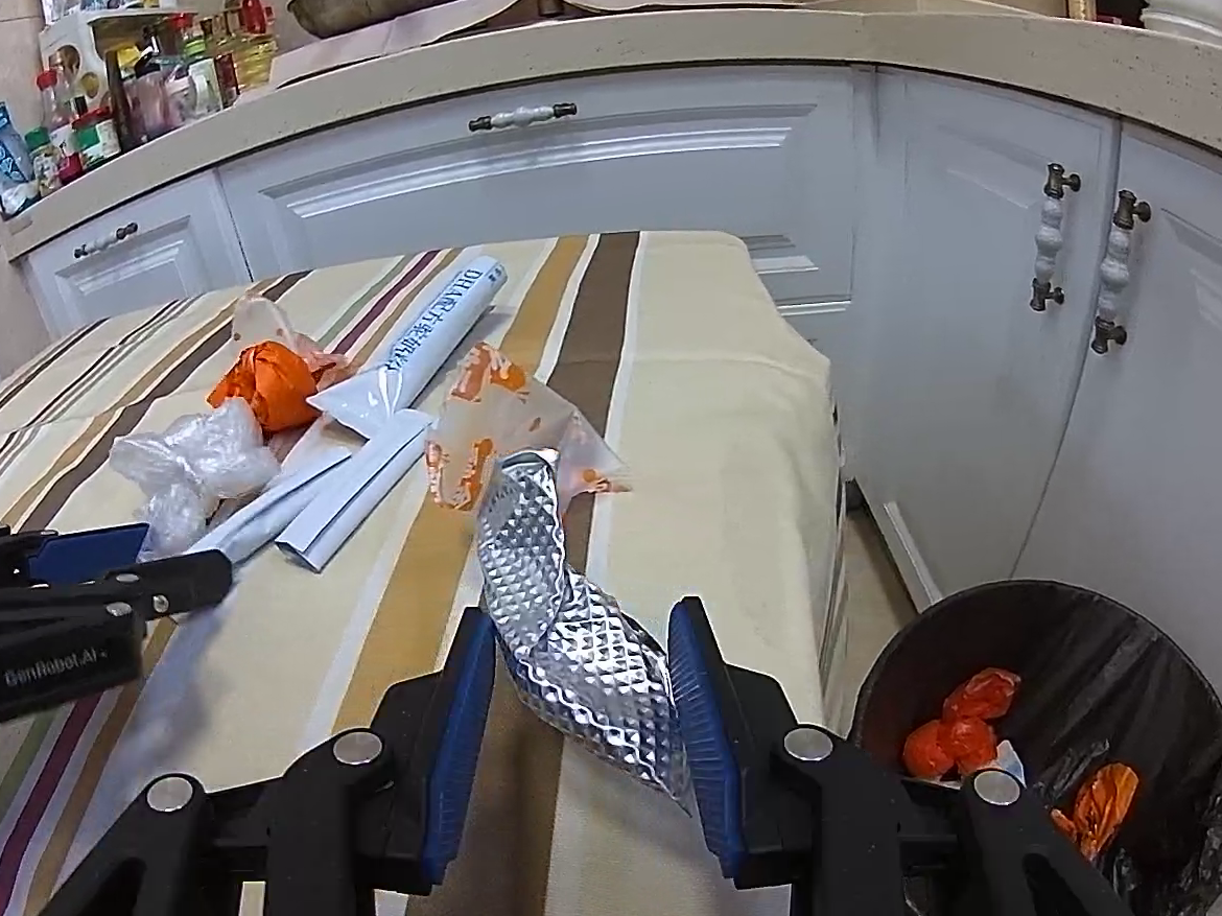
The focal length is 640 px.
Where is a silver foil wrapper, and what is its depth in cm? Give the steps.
Position in the image: (585, 667)
Edges: (513, 678), (625, 615)
Apparent size = √((625 - 513)² + (678 - 615)²) = 129 px
True size ≈ 2.5 cm
Depth = focal length · true size / apparent size = 640 · 2.5 / 129 = 12.4 cm
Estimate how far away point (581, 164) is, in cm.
67.0
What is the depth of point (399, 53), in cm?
57.3
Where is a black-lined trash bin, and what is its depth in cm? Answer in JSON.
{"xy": [1107, 690], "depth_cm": 30.3}
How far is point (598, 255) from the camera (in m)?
0.419
